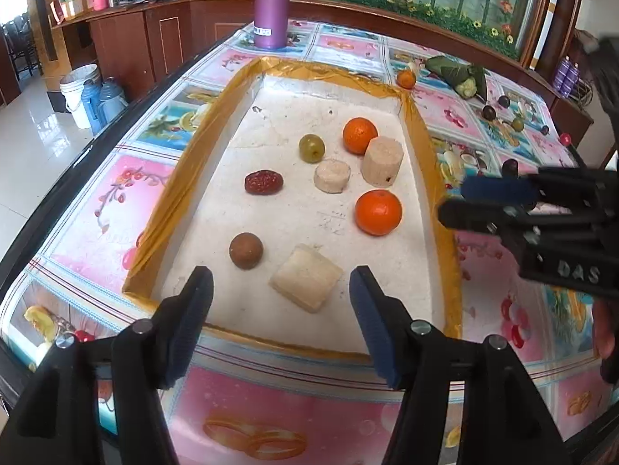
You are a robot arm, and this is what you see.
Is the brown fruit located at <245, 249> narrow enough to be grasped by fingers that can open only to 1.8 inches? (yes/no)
Yes.

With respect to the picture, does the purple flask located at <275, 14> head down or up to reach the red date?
down

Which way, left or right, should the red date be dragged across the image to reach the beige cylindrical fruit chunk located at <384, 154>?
right

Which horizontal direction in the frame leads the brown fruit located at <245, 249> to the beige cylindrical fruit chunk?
right

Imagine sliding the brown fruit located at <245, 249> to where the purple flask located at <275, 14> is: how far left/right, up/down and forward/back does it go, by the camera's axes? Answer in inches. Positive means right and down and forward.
(1, -14, 10)

